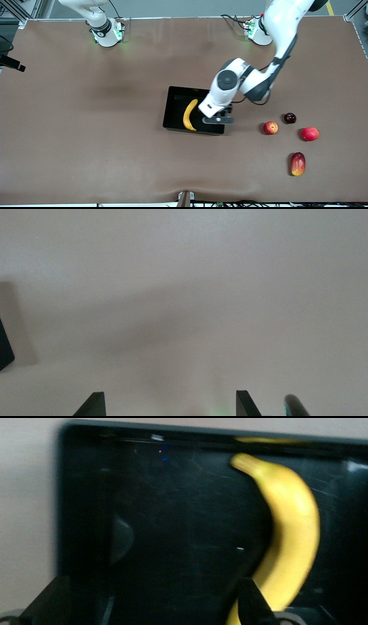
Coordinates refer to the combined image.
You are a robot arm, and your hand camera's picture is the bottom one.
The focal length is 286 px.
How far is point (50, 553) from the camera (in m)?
0.306
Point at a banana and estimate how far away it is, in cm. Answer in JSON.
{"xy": [288, 525], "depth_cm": 26.2}
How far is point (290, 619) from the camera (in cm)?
10.7
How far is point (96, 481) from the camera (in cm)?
28.0
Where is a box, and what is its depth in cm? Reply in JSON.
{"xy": [155, 525], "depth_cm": 30.0}
